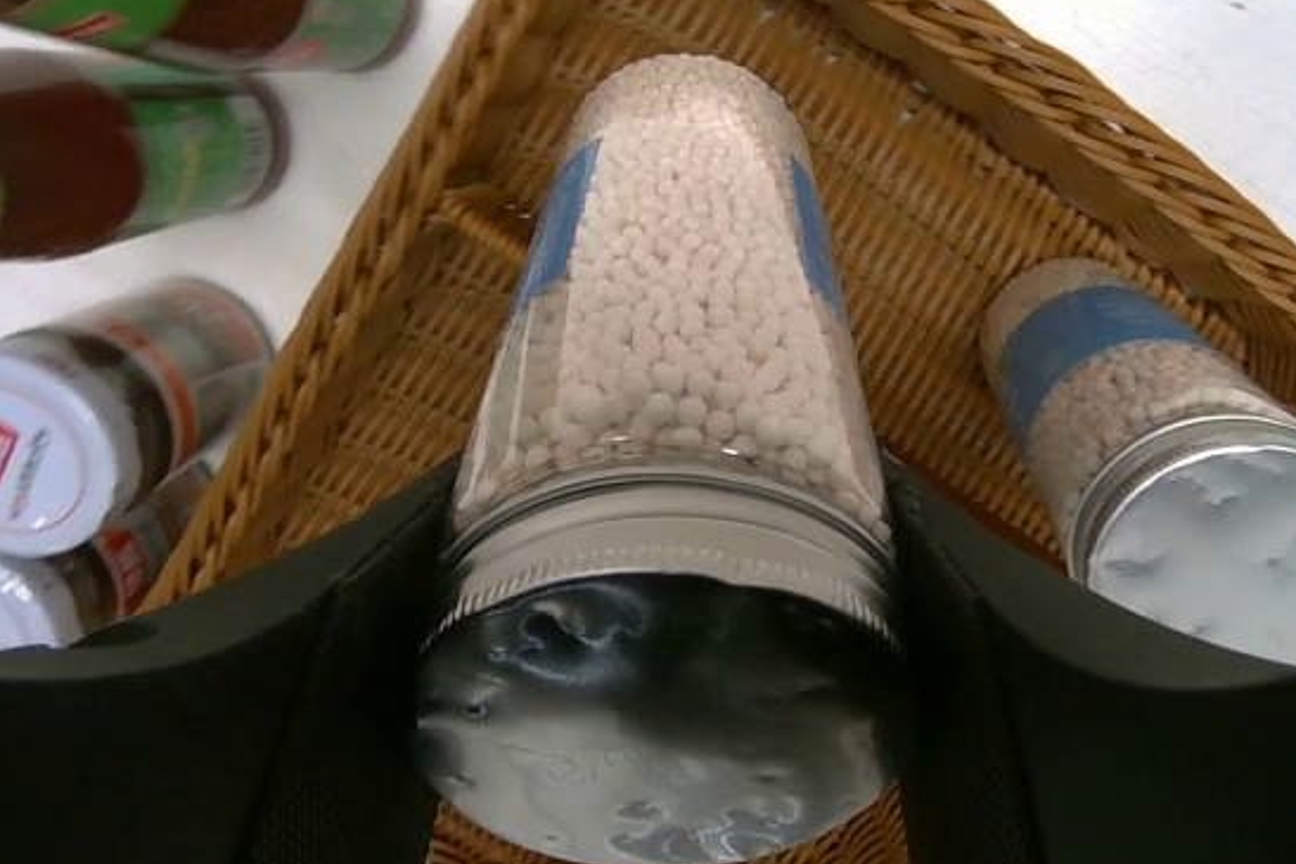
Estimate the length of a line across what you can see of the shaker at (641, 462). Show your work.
Actual span ≈ 4.9 cm
Edge pixels: (463, 462), (877, 462)
Apparent span = 877 − 463 = 414 px
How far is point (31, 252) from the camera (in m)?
0.221
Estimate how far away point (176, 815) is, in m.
0.056
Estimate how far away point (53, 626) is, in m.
0.272
